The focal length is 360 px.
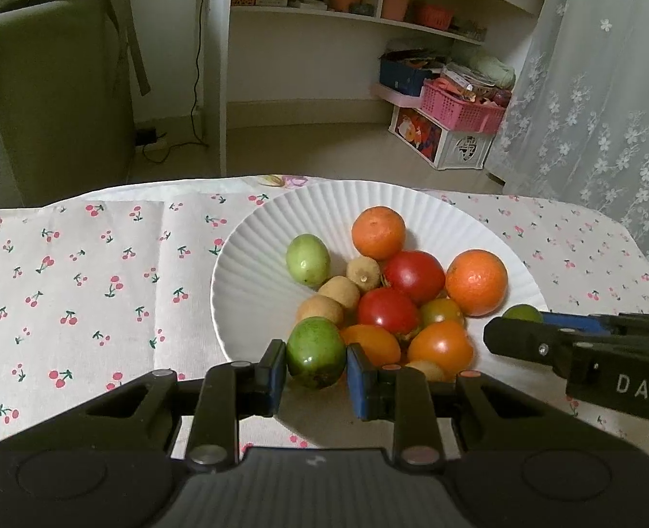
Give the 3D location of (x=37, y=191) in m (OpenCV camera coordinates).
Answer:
(-0.284, -0.073, 0.268)

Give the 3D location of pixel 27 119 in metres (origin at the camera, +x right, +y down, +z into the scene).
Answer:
(-0.284, -0.141, 0.236)

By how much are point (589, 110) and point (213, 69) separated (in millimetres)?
963

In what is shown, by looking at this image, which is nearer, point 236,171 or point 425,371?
point 425,371

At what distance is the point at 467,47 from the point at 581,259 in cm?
113.4

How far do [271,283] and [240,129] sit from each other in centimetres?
108.9

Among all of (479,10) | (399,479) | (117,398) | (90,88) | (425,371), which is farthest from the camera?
(479,10)

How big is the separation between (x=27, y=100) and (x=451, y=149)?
1149 mm

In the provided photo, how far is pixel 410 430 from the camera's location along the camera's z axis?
0.07m

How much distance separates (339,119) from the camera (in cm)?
129.5

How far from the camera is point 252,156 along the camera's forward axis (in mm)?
1039

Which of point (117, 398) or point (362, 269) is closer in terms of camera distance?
point (117, 398)

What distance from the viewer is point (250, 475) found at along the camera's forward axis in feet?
0.18

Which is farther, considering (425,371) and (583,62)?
(583,62)

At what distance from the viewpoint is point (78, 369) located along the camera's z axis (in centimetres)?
17.4

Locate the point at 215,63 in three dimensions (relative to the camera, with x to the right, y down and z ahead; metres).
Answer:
(-0.243, -0.454, 0.694)

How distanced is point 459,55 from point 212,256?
1.31m

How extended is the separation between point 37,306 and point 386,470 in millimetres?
258

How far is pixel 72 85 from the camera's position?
0.34m

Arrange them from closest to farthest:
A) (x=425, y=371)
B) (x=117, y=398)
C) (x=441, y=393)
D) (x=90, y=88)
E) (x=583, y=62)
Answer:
(x=117, y=398) < (x=441, y=393) < (x=425, y=371) < (x=90, y=88) < (x=583, y=62)

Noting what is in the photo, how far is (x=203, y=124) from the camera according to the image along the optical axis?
3.075 feet

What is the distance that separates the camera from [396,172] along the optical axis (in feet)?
3.59

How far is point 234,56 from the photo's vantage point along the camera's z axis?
989 millimetres
